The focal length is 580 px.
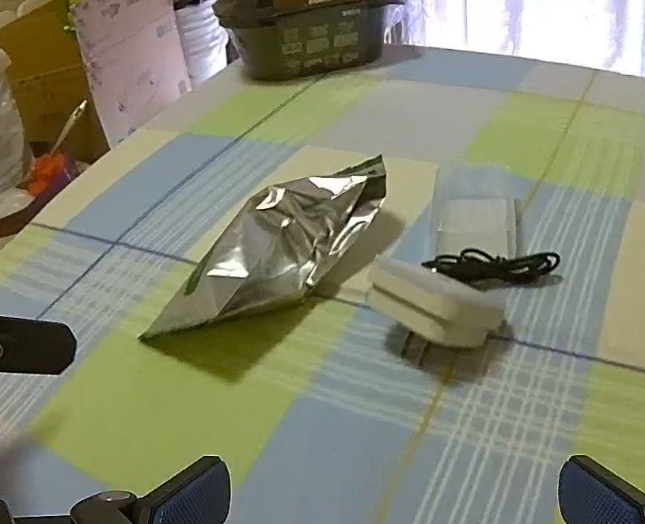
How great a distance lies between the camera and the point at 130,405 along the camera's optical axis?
32.4 centimetres

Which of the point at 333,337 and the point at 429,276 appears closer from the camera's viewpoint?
the point at 429,276

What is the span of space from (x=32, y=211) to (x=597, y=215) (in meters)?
0.956

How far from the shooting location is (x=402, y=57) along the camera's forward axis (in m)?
0.697

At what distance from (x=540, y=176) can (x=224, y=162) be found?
0.914 feet

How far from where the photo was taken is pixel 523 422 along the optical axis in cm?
27.8

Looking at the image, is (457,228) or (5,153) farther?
(5,153)

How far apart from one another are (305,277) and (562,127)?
30.6 centimetres

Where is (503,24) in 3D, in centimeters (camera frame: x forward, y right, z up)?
(146.2, 47.1, 65.2)

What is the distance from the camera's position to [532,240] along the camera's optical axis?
0.390m

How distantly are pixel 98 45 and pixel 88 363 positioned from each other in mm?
1008

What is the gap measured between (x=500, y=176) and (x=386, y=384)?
0.228 metres

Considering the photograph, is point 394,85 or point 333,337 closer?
point 333,337

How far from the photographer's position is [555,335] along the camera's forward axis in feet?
1.054

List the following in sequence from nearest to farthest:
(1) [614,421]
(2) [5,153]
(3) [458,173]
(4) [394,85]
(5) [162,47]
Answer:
(1) [614,421] → (3) [458,173] → (4) [394,85] → (2) [5,153] → (5) [162,47]

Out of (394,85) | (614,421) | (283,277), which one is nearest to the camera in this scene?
(614,421)

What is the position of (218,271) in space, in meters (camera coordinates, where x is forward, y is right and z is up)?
(0.345, -0.061, -0.005)

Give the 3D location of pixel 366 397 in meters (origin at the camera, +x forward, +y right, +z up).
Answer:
(0.307, 0.023, -0.072)

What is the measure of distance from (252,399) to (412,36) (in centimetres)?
144.2

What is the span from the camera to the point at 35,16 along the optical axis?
1154 mm

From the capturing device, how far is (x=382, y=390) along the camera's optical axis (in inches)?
12.20

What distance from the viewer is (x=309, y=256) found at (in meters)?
0.373

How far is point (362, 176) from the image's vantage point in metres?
0.391
